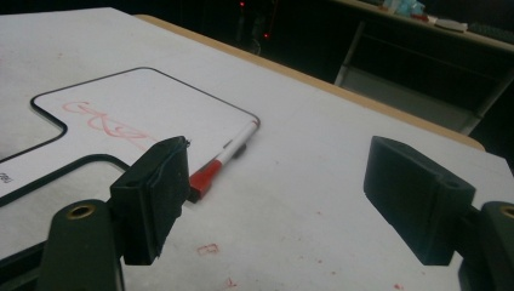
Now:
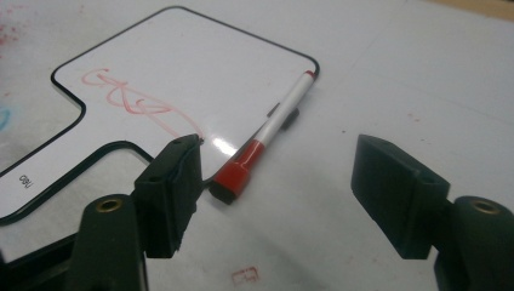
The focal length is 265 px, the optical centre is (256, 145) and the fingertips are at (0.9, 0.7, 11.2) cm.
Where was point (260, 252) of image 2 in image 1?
[219, 234]
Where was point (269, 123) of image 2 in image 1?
[225, 151]
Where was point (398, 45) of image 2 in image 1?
[312, 115]
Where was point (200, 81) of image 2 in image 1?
[170, 120]
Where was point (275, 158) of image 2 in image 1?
[229, 176]
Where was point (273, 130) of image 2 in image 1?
[228, 156]
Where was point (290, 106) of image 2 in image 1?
[240, 141]
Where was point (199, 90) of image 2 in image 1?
[169, 126]
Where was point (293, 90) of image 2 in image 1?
[242, 132]
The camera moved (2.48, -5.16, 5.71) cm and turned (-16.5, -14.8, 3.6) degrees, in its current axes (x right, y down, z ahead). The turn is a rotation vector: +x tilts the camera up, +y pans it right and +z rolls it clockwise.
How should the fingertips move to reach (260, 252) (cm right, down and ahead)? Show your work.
In image 1: (219, 234)
Lens distortion: small
With the camera's turn undone = (219, 234) rotated by (16.5, 14.8, -3.6) degrees = (291, 154)
Parallax in y = 154 - 252 = -98 px
Pixels from centre = 154 - 145 = 9 px
Depth = (focal length × move down - pixels from centre × move ahead) / parallax = (265 × (-5.16) - 9 × 5.71) / (-98) = (-1367.4 - 51.39) / (-98) = -1418.79 / (-98) = 14.5 cm
Right of the camera = (x - centre x) × depth / focal length = (260 - 256) × 14.5 / 265 = 0.2 cm
Down from the camera = (y - centre y) × depth / focal length = (252 - 145) × 14.5 / 265 = 5.9 cm
Offset = (right, down, depth) - fingertips = (0.2, 5.9, 14.5) - (0.9, 0.7, 11.2) = (-0.7, 5.2, 3.3) cm
If I closed now, would that point be between the fingertips? no
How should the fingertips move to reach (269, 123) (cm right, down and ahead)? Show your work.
In image 1: (225, 151)
Lens distortion: small
With the camera's turn undone = (225, 151) rotated by (16.5, 14.8, -3.6) degrees = (292, 72)
Parallax in y = 72 - 123 = -51 px
Pixels from centre = 72 - 145 = -73 px
Depth = (focal length × move down - pixels from centre × move ahead) / parallax = (265 × (-5.16) - (-73) × 5.71) / (-51) = (-1367.4 - (-416.83)) / (-51) = -950.57 / (-51) = 18.6 cm
Right of the camera = (x - centre x) × depth / focal length = (269 - 256) × 18.6 / 265 = 0.9 cm
Down from the camera = (y - centre y) × depth / focal length = (123 - 145) × 18.6 / 265 = -1.5 cm
Offset = (right, down, depth) - fingertips = (0.9, -1.5, 18.6) - (0.9, 0.7, 11.2) = (0.0, -2.2, 7.4) cm
If I closed now, would that point be between the fingertips? no
